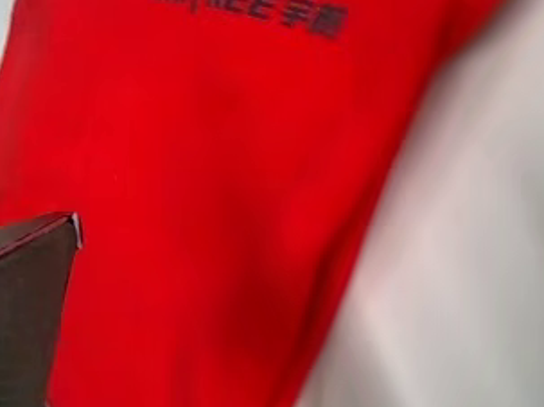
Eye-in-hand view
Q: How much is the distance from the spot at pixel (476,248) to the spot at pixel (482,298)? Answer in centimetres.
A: 0.9 centimetres
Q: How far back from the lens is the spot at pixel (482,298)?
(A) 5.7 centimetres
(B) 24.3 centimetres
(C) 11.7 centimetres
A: (C) 11.7 centimetres
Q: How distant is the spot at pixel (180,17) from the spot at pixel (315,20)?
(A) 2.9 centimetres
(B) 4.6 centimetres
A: (B) 4.6 centimetres
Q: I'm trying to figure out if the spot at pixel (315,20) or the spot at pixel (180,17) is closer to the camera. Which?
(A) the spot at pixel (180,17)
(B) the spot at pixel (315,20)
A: (B) the spot at pixel (315,20)
